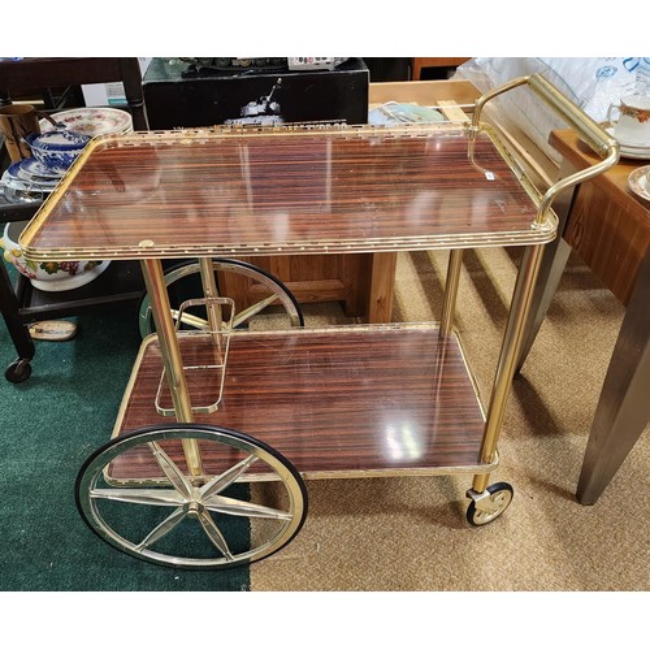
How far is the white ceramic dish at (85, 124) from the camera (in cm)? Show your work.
Opposite edges: (38, 122), (133, 122)
True size ≈ 22.9 cm
Apparent size = 133 - 38 = 95 px
Focal length ≈ 610 px
Distance from the camera = focal length * true size / apparent size = 610 * 22.9 / 95 = 147.0 cm
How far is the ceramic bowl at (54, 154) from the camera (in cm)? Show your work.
Opposite edges: (25, 139), (90, 139)
True size ≈ 14.2 cm
Apparent size = 90 - 25 = 65 px
Distance from the camera = focal length * true size / apparent size = 610 * 14.2 / 65 = 133.3 cm
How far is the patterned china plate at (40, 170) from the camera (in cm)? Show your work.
Opposite edges: (8, 169), (64, 171)
True size ≈ 12.4 cm
Apparent size = sqrt((64 - 8)^2 + (171 - 169)^2) = 56 px
Distance from the camera = focal length * true size / apparent size = 610 * 12.4 / 56 = 135.1 cm
